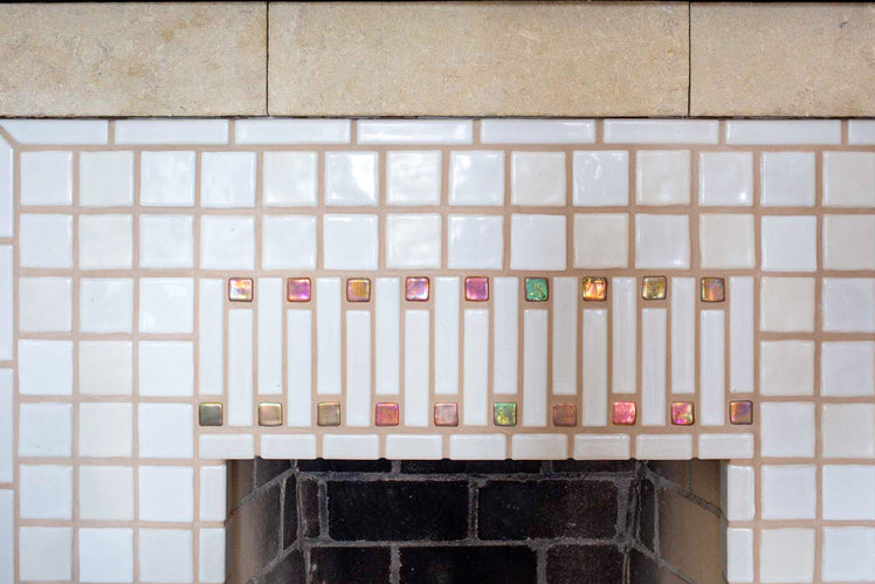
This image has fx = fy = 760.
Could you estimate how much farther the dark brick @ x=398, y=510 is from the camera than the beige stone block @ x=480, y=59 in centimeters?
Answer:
27.9
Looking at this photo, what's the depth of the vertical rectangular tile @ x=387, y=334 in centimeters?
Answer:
99.6
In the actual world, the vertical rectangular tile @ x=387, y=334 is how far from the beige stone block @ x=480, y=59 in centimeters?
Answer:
37.8
